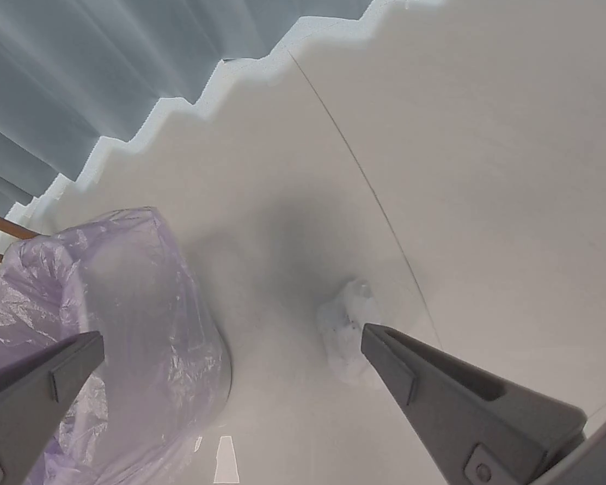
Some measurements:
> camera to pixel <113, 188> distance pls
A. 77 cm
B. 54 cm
B
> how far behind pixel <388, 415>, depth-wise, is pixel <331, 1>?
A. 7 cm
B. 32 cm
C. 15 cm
C
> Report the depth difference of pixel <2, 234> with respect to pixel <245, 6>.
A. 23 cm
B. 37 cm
A
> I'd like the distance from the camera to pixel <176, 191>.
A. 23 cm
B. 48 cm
B
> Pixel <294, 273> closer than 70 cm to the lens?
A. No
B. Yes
B
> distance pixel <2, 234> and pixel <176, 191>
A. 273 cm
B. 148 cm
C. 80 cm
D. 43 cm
C
